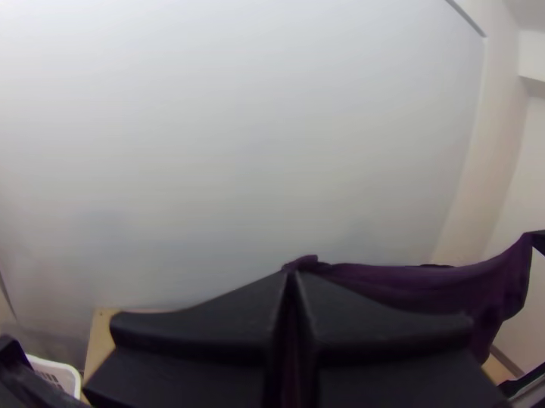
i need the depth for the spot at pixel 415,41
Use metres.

Around 0.658 m.

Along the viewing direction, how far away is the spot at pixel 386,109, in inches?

About 28.4 in.

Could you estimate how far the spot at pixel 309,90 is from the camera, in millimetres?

The camera is 621 mm from the spot at pixel 309,90.

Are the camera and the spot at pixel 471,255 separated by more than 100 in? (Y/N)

N.

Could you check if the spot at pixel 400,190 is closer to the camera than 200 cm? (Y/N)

Y.

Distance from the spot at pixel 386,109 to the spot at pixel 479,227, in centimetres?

That's roughly 121.3 cm.

